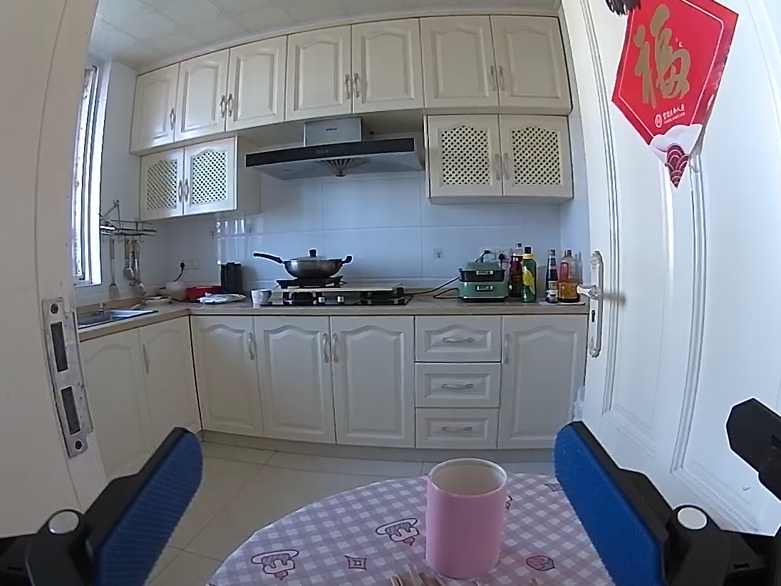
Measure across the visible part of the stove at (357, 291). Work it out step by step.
True size ≈ 69.3 cm
Opposite edges: (273, 293), (405, 290)
Size in pixels = √((405 − 273)² + (293 − 290)²) = 132 px
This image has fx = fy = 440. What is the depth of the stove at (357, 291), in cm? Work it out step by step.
Depth = focal length × true size ÷ size in pixels = 440 × 69.3 ÷ 132 = 231.0 cm
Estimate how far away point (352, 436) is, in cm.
213.9
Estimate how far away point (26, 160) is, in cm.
25.2
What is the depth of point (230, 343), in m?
2.185
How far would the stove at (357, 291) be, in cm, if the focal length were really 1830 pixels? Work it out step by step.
Depth = focal length × true size ÷ size in pixels = 1830 × 69.3 ÷ 132 = 960.8 cm
